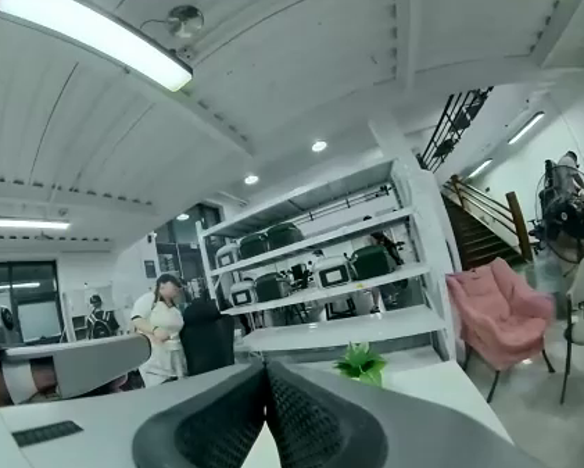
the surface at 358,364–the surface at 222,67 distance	7.0 feet
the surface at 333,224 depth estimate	24.2 feet
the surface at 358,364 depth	1.8 feet
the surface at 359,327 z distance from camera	5.7 feet
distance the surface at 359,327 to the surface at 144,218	11.7 feet
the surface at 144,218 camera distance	10.1 feet
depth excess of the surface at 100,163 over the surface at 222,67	1.0 feet
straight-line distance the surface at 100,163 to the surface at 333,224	21.9 feet
